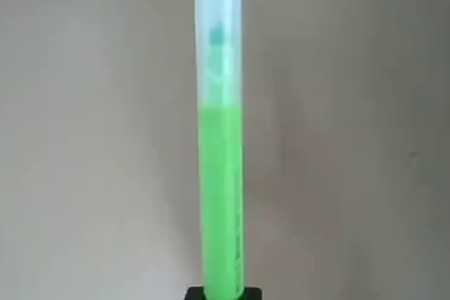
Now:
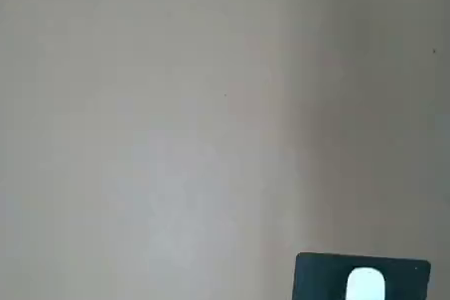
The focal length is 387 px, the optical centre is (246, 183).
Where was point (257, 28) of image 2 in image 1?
[118, 204]
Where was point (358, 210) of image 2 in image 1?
out of view
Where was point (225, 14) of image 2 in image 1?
[63, 198]
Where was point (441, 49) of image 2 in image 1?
[415, 149]
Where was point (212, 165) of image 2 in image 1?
out of view
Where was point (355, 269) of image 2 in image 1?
out of view
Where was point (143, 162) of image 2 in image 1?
out of view
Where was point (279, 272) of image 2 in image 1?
out of view
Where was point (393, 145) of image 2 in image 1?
out of view
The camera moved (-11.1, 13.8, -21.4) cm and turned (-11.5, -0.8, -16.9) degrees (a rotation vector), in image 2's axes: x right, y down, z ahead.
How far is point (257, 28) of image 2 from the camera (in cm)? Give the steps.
Same point in image 1: (118, 204)
Lens distortion: small
With the camera's turn undone = (118, 204) rotated by (11.5, 0.8, 16.9) degrees = (132, 89)
Disparity in x = 132 - 257 = -125 px
Pixels from centre = 132 - 246 = -114 px
Depth = (focal length × move right - pixels from centre × move ahead) / disparity = (387 × (-11.1) - (-114) × (-21.4)) / (-125) = (-4295.7 - 2439.6) / (-125) = -6735.3 / (-125) = 53.9 cm
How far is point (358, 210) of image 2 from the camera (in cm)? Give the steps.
Same point in image 1: out of view, so can't triangulate
Estimated depth ≈ 57.9 cm
